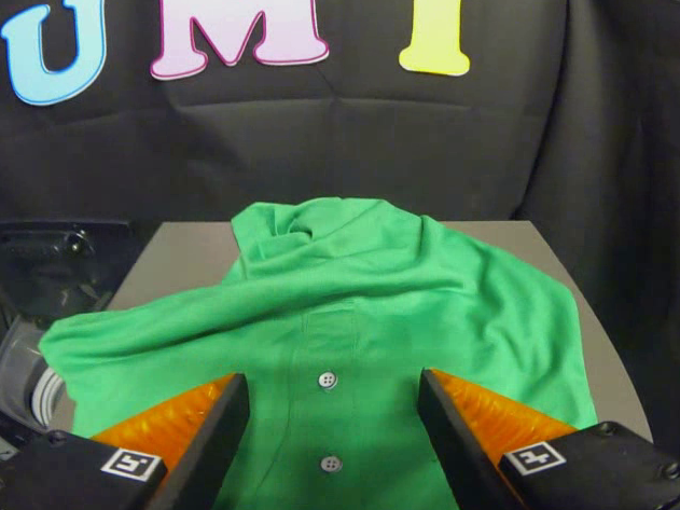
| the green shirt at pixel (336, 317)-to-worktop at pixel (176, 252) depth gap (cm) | 11.8 |
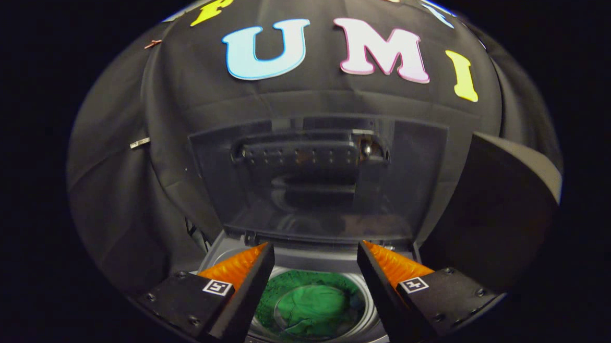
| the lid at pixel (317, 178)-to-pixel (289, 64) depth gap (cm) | 25.2 |
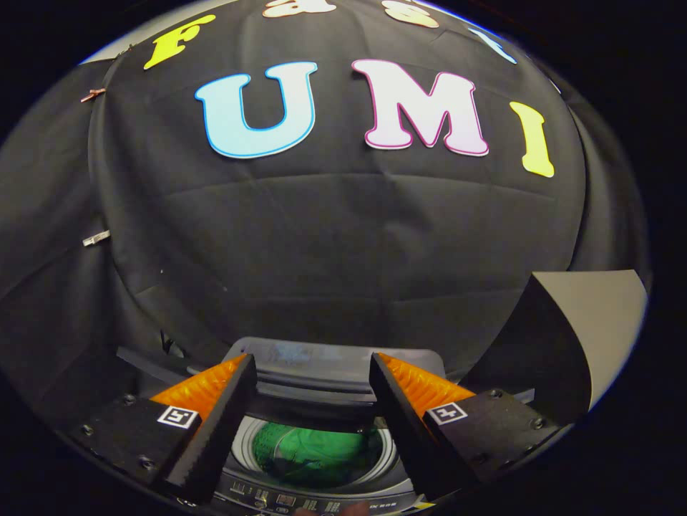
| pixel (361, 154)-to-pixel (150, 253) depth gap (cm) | 7.7 |
